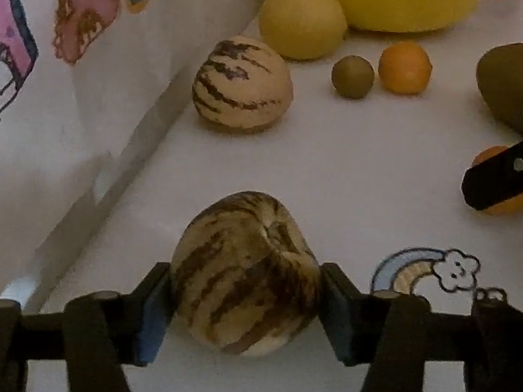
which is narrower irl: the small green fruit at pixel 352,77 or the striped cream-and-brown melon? The small green fruit.
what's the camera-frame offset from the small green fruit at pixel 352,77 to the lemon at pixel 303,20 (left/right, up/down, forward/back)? 2.6 centimetres to the left, 4.4 centimetres up, 3.1 centimetres forward.
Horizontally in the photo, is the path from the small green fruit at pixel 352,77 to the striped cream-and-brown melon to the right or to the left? Left.
